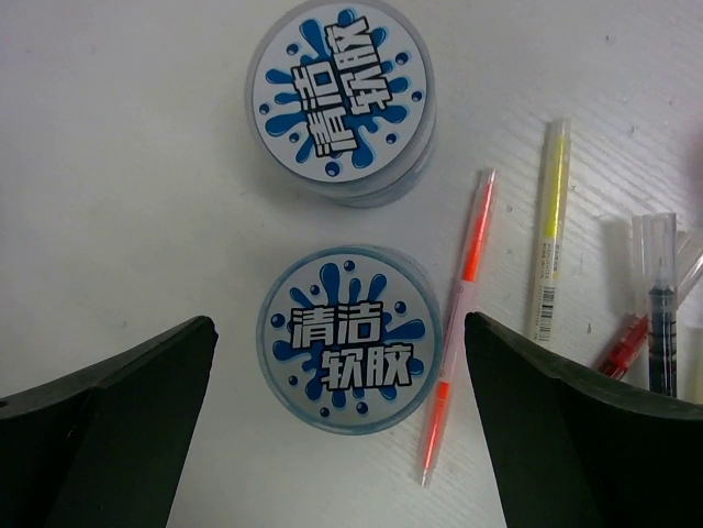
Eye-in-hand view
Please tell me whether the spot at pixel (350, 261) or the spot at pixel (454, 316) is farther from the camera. Of the two, the spot at pixel (350, 261) and the spot at pixel (454, 316), the farther is the spot at pixel (454, 316).
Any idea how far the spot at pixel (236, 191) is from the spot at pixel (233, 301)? The spot at pixel (236, 191) and the spot at pixel (233, 301) are 5.6 cm apart.
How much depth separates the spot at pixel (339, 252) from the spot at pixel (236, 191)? The spot at pixel (236, 191) sits deeper in the scene than the spot at pixel (339, 252), by 7.6 cm.
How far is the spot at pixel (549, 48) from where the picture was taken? The depth of the spot at pixel (549, 48) is 19.2 cm.
